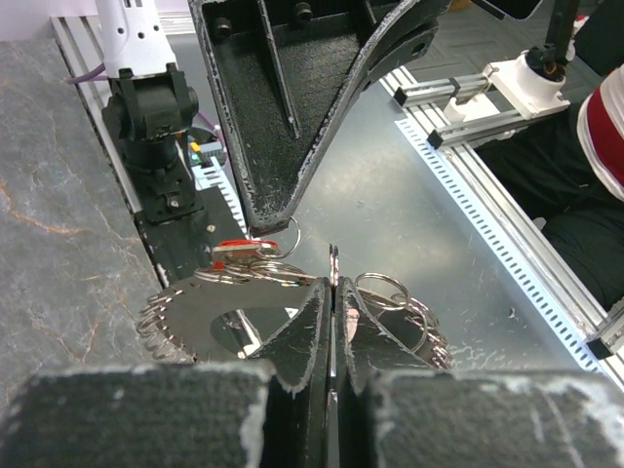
Query: Which is closer: pixel column 245, row 30, pixel column 102, row 105? Tell me briefly.
Result: The closer one is pixel column 245, row 30.
Query: Compare the depth of pixel column 291, row 191 and pixel column 583, row 173. Which is farther? Tell me briefly.
Result: Pixel column 583, row 173 is deeper.
Query: How much distance separates the camera from pixel column 217, row 213? Tell me briefly.
Result: That's 55.7 cm.
Query: For this image, determine the depth of pixel column 443, row 66. Tell me briefly.
Result: 246.3 cm.
Query: Say the depth of pixel column 611, row 39. Tell me briefly.
Result: Around 256.3 cm.
